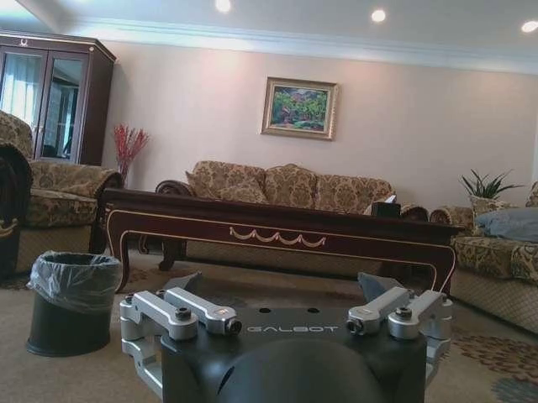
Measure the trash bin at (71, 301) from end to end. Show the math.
Actual size: about 33.3 cm
Endpoints: (67, 355), (75, 254)
Apparent size = sqrt((75 - 67)^2 + (355 - 254)^2) = 101 px
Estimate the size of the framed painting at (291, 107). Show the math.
Actual size: about 79.9 cm
Endpoints: (265, 105), (336, 112)
Apparent size = sqrt((336 - 265)^2 + (112 - 105)^2) = 71 px
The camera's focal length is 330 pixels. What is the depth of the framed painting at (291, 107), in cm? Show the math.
Depth = focal length * actual size / apparent size = 330 * 79.9 / 71 = 371.4 cm
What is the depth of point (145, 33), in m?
3.821
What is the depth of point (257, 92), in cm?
373.6
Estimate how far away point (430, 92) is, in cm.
363.6
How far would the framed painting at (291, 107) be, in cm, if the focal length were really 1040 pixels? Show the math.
Depth = focal length * actual size / apparent size = 1040 * 79.9 / 71 = 1170.4 cm
